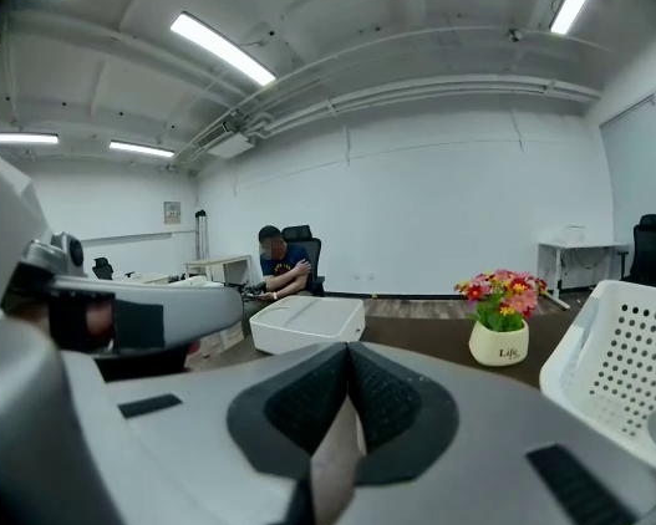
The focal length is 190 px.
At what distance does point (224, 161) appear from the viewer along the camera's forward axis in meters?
3.735

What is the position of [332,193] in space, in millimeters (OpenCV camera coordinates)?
(65, -1042, 2716)

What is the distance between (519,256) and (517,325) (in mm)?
2537

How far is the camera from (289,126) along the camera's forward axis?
7.874ft

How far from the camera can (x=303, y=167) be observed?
287.4 centimetres

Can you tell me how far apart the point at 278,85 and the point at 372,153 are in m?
1.819

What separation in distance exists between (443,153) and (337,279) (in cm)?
235.6

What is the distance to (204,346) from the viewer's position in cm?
173.7

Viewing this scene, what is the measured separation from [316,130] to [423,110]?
168.6cm

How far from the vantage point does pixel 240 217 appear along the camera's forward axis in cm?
366.6

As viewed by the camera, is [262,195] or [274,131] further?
[262,195]

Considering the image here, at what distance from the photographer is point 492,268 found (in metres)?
1.903

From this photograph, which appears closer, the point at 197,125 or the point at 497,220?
the point at 497,220

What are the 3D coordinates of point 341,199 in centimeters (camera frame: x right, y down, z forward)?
(19.4, -93.0, 267.2)

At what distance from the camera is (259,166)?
10.759 ft

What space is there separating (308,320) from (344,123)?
9.980 ft

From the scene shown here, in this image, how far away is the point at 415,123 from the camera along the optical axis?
2.015m

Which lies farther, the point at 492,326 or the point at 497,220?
the point at 497,220

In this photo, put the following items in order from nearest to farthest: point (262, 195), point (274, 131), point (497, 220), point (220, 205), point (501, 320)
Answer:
point (501, 320) → point (497, 220) → point (274, 131) → point (262, 195) → point (220, 205)

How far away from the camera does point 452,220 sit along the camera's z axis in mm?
2049

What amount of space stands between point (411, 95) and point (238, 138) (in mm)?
2749

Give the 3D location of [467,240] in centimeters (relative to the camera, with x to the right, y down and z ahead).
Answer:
(176.7, -26.0, 200.2)

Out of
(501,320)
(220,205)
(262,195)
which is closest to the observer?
(501,320)
